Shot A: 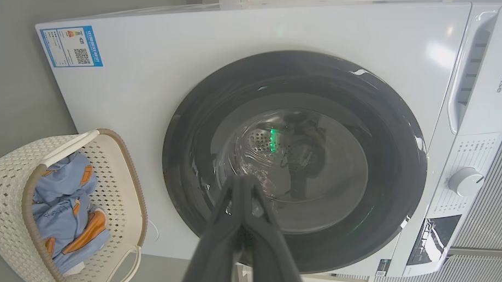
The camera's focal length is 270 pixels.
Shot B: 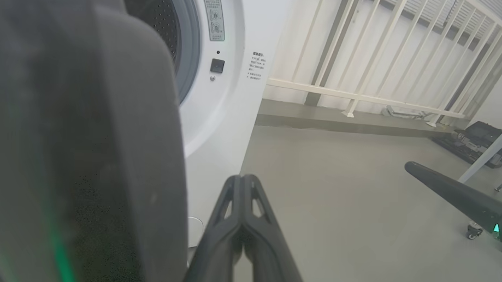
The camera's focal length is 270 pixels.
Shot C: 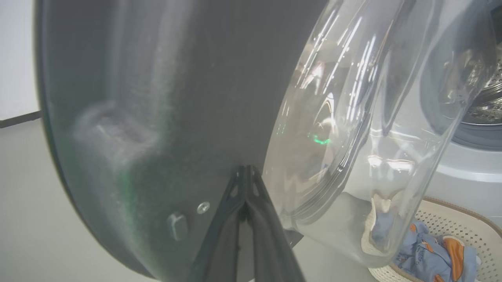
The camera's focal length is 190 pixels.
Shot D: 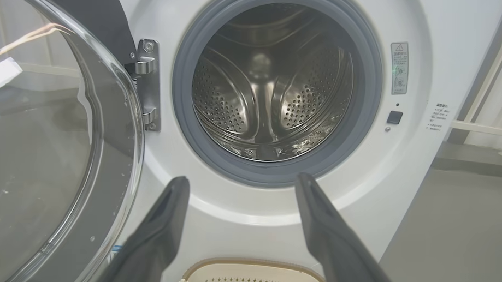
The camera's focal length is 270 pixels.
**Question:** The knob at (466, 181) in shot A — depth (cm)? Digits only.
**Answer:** 46.4

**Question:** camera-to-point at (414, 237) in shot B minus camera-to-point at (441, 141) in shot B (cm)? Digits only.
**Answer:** -92.3

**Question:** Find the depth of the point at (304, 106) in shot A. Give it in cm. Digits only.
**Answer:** 43.4

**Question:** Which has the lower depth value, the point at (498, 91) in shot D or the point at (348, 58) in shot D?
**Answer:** point at (348, 58) in shot D

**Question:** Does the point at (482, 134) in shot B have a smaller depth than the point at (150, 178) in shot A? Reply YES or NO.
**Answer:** NO

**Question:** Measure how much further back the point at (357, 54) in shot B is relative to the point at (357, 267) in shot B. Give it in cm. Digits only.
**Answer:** 59.1

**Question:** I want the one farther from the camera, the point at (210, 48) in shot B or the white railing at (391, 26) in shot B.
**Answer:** white railing at (391, 26) in shot B

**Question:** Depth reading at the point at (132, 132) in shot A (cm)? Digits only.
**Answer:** 51.0

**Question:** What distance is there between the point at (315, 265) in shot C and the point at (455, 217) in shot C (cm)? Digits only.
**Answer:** 36.3

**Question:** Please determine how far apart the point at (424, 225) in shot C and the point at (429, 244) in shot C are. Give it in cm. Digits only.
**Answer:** 4.7

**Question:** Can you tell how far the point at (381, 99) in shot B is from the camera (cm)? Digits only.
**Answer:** 153.4

